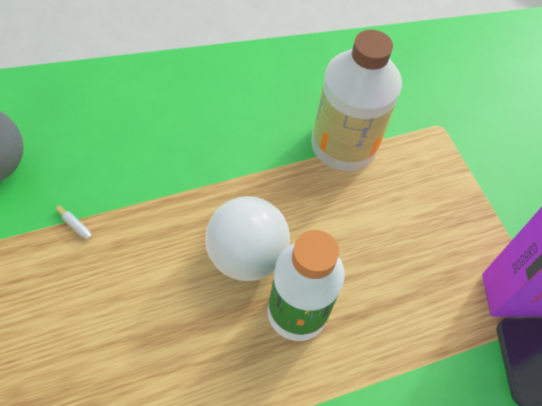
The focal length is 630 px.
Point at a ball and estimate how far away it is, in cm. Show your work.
Position in the image: (246, 238)
Edge pixels: (225, 273), (267, 202)
Apparent size = √((267 - 225)² + (273 - 202)²) = 82 px
True size ≈ 6.4 cm
Distance = focal length · true size / apparent size = 630 · 6.4 / 82 = 49.2 cm
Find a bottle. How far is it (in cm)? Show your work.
Position in the image: (356, 102)
Edge pixels: (321, 88), (392, 111)
Apparent size = √((392 - 321)² + (111 - 88)²) = 75 px
True size ≈ 6.1 cm
Distance = focal length · true size / apparent size = 630 · 6.1 / 75 = 51.2 cm
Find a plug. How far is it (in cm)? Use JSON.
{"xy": [74, 223], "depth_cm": 52.3}
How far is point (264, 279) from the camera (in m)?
0.519
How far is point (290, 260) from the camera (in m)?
0.424
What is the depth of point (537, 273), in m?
0.442
